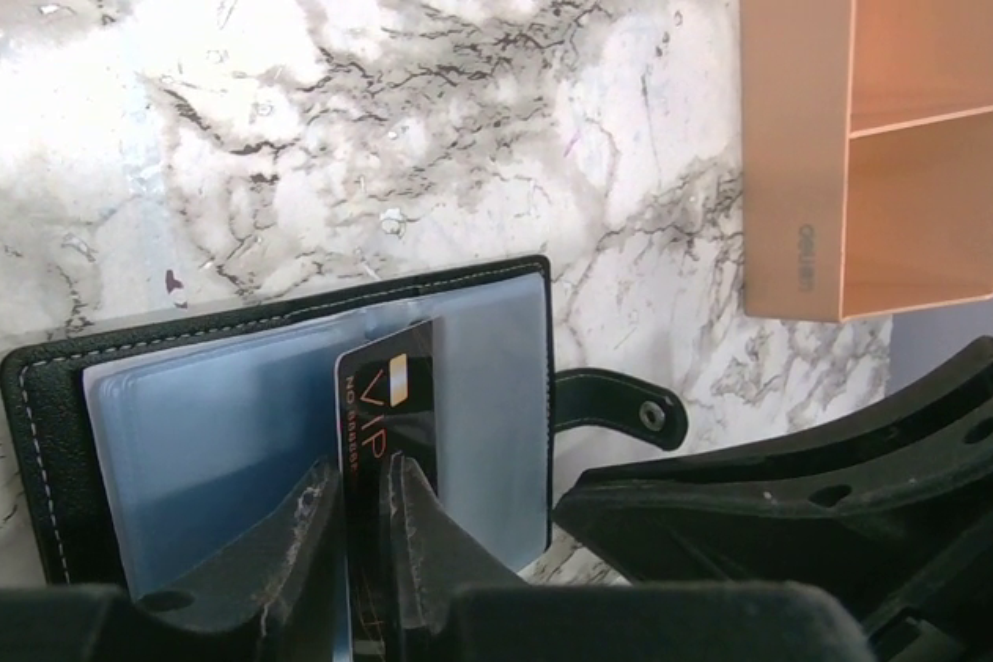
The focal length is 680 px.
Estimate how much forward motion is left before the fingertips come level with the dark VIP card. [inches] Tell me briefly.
0.6 inches forward.
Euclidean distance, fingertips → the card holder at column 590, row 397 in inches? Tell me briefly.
About 4.3 inches.
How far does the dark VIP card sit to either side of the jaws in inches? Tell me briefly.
0.2 inches right, approximately.
